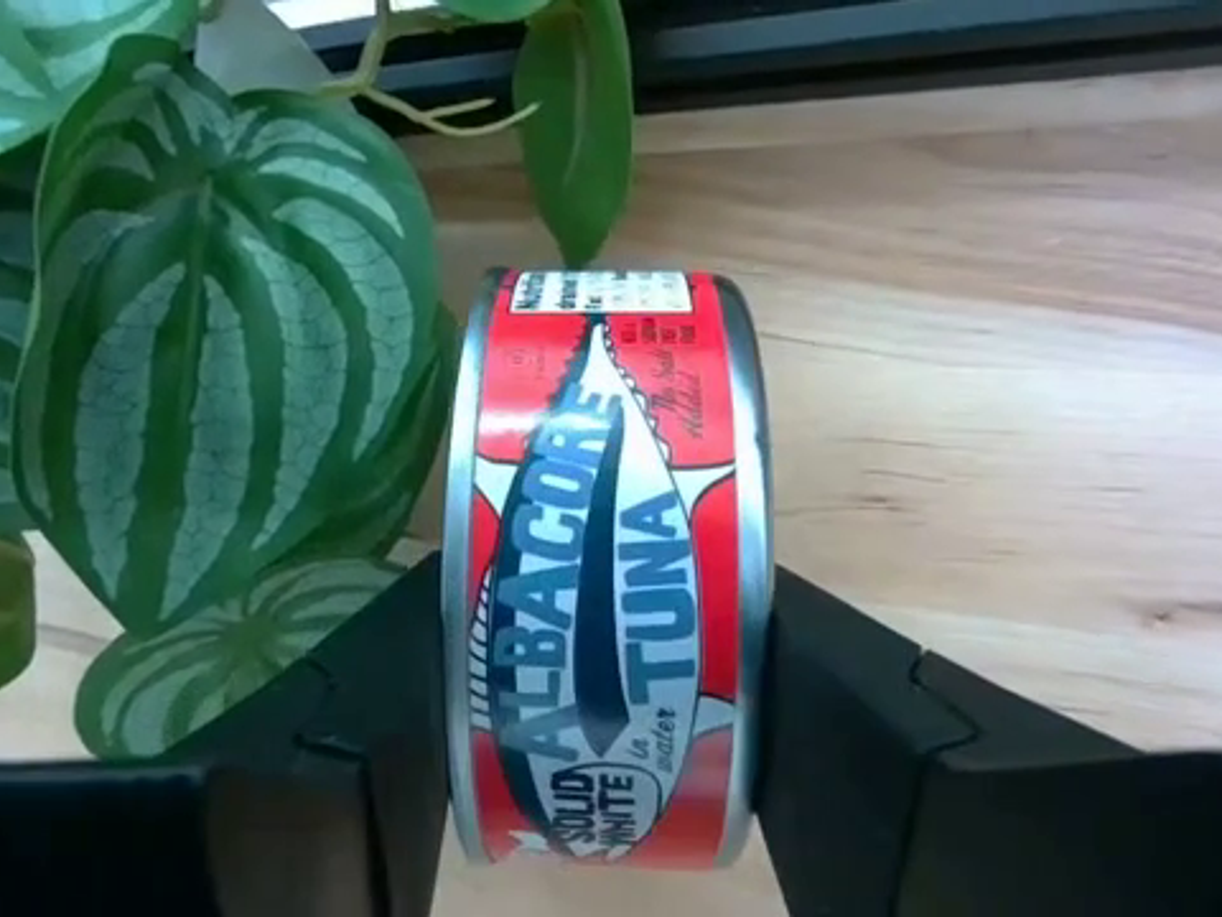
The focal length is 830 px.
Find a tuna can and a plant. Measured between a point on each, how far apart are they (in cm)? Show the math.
Tuna can: pixel (607, 602), depth: about 8.5 cm
Plant: pixel (85, 329), depth: about 9.9 cm
Gap across the image: about 6.8 cm
Depth gap = 9.9 - 8.5 = 1.4 cm
Distance = sqrt(gap across the image^2 + depth gap^2) = sqrt(6.8^2 + 1.4^2) = 6.9 cm
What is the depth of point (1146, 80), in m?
0.141
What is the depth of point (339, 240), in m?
0.108
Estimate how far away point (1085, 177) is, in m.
0.144
